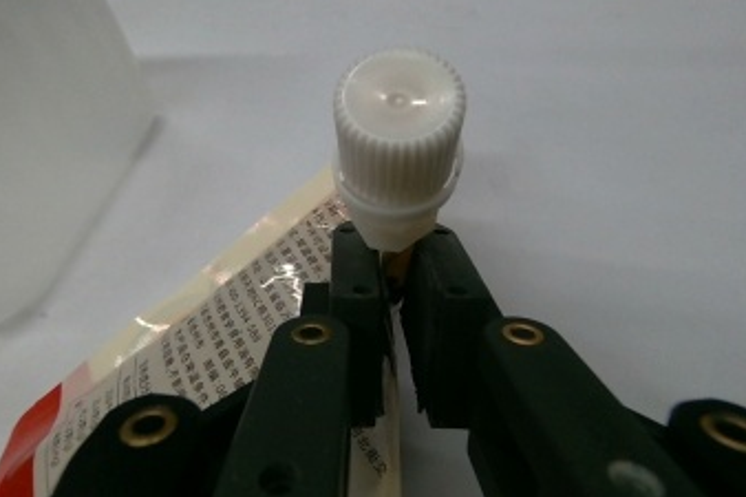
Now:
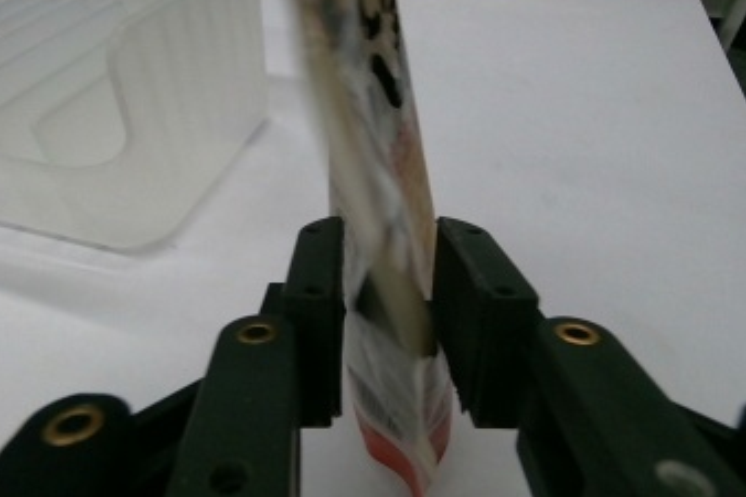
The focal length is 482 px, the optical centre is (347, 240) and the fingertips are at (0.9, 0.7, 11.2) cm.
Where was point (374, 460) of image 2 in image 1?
out of view
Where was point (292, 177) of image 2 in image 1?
[187, 197]
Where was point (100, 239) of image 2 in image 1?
out of view
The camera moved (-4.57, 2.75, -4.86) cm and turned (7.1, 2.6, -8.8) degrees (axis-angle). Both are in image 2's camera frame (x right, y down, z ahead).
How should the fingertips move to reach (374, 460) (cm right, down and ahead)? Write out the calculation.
In image 1: out of view, so can't triangulate
Depth by eye ≈ 14.5 cm
Right of the camera = (x - centre x) · depth / focal length = (374 - 347) · 14.5 / 482 = 0.8 cm
Down from the camera = (y - centre y) · depth / focal length = (460 - 240) · 14.5 / 482 = 6.6 cm
From the fingertips = (right, down, depth) - fingertips = (0.8, 6.6, 14.5) - (0.9, 0.7, 11.2) = (-0.1, 5.9, 3.3) cm
Between the fingers? no
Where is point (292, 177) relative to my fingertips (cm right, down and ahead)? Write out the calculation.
In image 1: (187, 197)
Lens distortion: small
Corrected for the turn = (187, 197) rotated by (-7.1, -2.6, 8.8) degrees = (168, 231)
Disparity in x = 168 - 292 = -124 px
Pixels from centre = 168 - 347 = -179 px
Depth = (focal length · move right - pixels from centre · move ahead) / disparity = (482 · (-4.57) - (-179) · (-4.86)) / (-124) = (-2202.74 - 869.94) / (-124) = -3072.68 / (-124) = 24.8 cm
Right of the camera = (x - centre x) · depth / focal length = (292 - 347) · 24.8 / 482 = -2.8 cm
Down from the camera = (y - centre y) · depth / focal length = (177 - 240) · 24.8 / 482 = -3.2 cm
From the fingertips = (right, down, depth) - fingertips = (-2.8, -3.2, 24.8) - (0.9, 0.7, 11.2) = (-3.7, -3.9, 13.6) cm
Between the fingers? no
